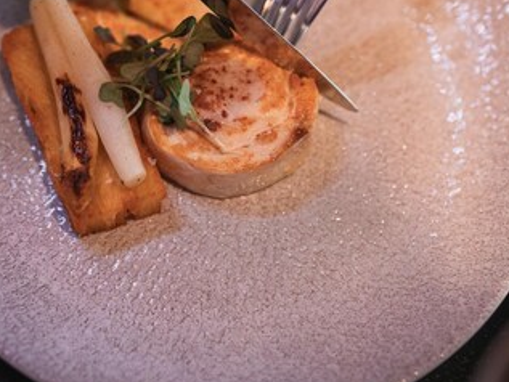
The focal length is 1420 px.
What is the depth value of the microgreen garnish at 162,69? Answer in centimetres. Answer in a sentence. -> The photo places the microgreen garnish at 162,69 at a depth of 59.5 cm.
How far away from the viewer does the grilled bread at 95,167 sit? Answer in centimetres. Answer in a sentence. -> In this image, the depth of the grilled bread at 95,167 is roughly 57.4 cm.
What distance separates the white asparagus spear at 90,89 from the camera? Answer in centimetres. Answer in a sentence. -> The estimated depth of the white asparagus spear at 90,89 from the camera is 59.1 cm.
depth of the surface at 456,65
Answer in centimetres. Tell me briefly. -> The depth at the surface at 456,65 is 64.1 cm.
